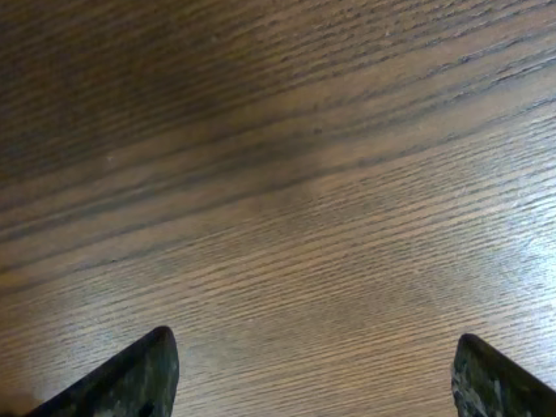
Operator: What's the camera depth reading for the spot at [449, 408] (inches)? Tell me briefly.
Robot: About 6.5 inches.
Operator: What's nearer the camera in this picture, the spot at [399, 186] or the spot at [292, 357]? Tell me briefly.
Robot: The nearer one is the spot at [399, 186].
Operator: Tell me which of the spot at [246, 64] and the spot at [296, 415] is more distant from the lens. Tell me briefly.
Robot: The spot at [296, 415] is the farther one.
Operator: Distance, the spot at [480, 234] to the spot at [292, 357] (inches)? Tell me briefly.
Robot: About 3.3 inches apart.
Operator: Estimate how far from the lens the spot at [480, 234] is. I need it in inches. Tell me briefly.
Robot: It's 5.3 inches away.
Operator: Could you tell me how far apart the spot at [449, 408] and the spot at [246, 64] really are (inches)? Tell me briefly.
Robot: Roughly 6.0 inches.
Operator: Range to the spot at [187, 273] (inches)? Tell me briefly.
Robot: I'd say 6.1 inches.
Operator: Distance between the spot at [399, 186] and the spot at [296, 415] please
I need it in inches. Tell me briefly.
Robot: Around 4.2 inches.
